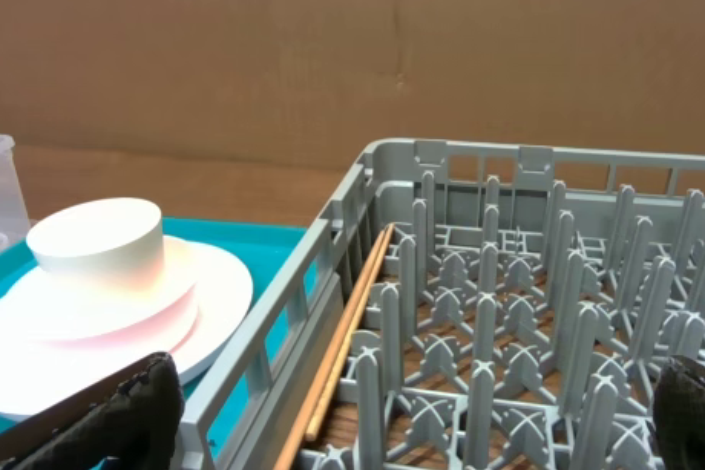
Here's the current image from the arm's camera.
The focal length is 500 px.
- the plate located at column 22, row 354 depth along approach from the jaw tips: 17.8 cm
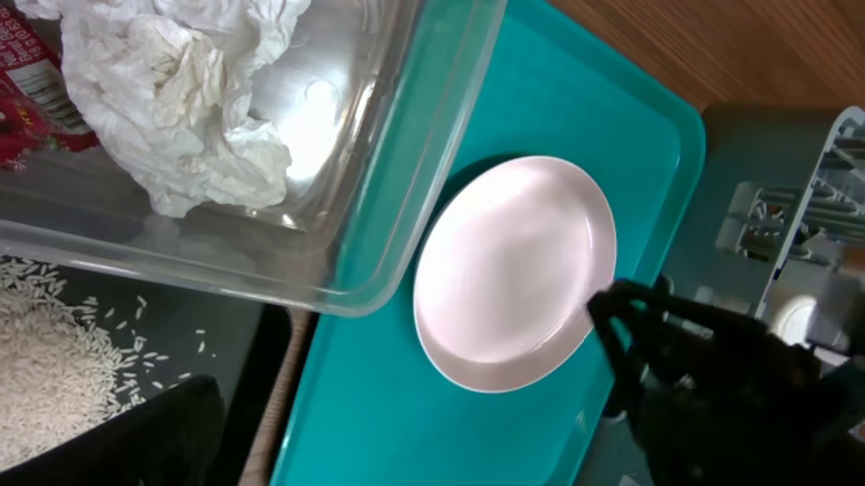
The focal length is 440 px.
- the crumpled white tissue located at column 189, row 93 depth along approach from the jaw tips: 12.0 cm
